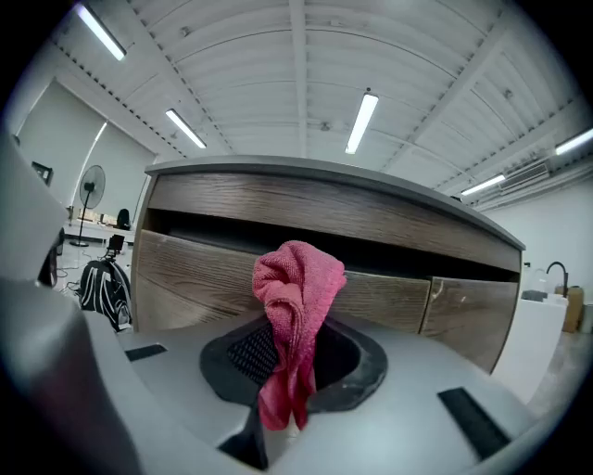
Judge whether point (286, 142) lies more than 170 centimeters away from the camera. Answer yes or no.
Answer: yes
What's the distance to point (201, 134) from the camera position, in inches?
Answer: 89.0 inches
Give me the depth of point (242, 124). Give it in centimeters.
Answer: 214.7 centimeters
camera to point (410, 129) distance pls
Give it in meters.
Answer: 1.535 meters
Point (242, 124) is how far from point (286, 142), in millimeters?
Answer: 952 millimeters
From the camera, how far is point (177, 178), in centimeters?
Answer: 12.4 centimeters
